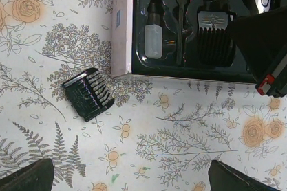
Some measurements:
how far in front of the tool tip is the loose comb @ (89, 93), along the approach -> approximately 14.1 cm
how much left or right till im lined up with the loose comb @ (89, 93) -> 4.8 cm left
